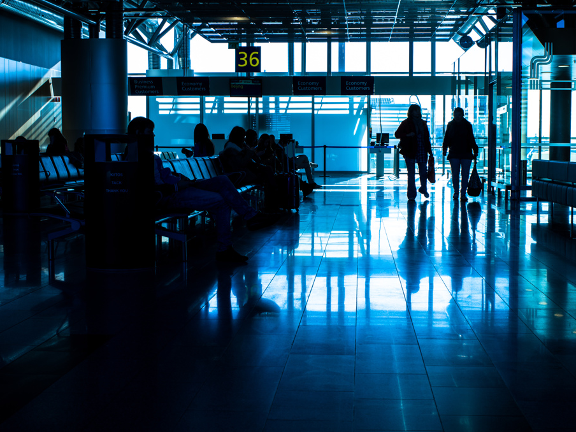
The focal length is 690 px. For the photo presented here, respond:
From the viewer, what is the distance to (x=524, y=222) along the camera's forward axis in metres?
8.68

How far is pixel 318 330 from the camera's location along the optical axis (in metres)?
3.60

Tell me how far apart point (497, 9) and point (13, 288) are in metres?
11.2

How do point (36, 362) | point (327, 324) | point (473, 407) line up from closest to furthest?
point (473, 407) → point (36, 362) → point (327, 324)

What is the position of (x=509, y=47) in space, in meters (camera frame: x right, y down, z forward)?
(4.07, -3.10, 12.64)

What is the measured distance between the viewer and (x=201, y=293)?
4.55 metres

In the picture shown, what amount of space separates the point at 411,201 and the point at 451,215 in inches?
92.2

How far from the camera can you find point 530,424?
7.62ft

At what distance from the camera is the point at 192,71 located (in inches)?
950

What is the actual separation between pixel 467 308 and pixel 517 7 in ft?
30.8

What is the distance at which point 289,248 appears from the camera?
21.5 ft

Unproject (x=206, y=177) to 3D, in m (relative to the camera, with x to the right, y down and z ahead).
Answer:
(-1.08, -0.51, 9.10)

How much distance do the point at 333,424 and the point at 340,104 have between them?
22.7 meters

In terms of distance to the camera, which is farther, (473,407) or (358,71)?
(358,71)

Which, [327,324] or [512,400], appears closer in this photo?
[512,400]

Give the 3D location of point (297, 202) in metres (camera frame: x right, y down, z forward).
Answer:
(0.15, -0.20, 10.29)

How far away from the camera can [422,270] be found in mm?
5391

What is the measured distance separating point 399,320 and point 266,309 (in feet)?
2.61

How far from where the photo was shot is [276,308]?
4.12 meters

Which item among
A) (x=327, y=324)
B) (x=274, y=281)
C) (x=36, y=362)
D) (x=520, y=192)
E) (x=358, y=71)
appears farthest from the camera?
(x=358, y=71)

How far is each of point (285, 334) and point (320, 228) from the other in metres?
4.75

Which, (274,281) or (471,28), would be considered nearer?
(274,281)

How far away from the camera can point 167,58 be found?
2500cm
